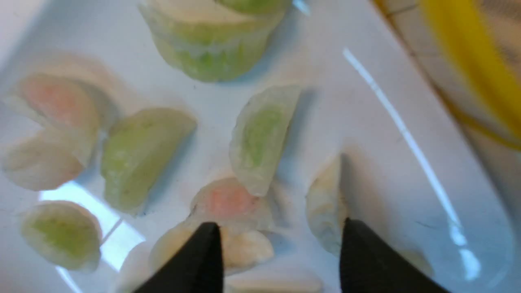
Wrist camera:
(1) Estimate where the whitish dumpling is relative to the camera in 3D, returning x, y, z in inches with axes x right, y down, z forward.
Solution: (1.1, 1.1, 7.1)
